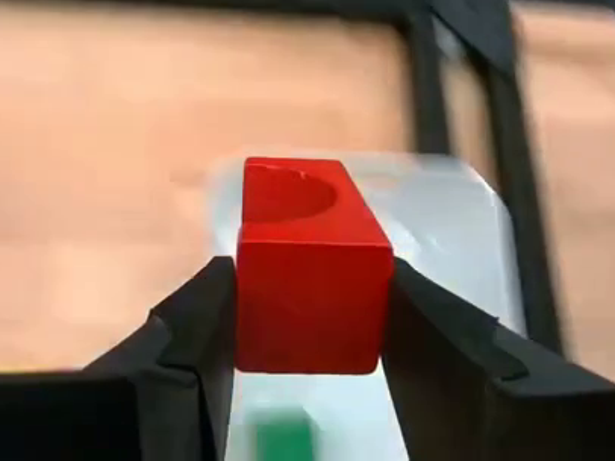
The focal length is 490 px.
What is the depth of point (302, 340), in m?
0.094
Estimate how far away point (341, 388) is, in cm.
27.6
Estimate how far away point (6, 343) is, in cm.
26.2
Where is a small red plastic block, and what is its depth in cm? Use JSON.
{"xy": [315, 258], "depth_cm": 9.0}
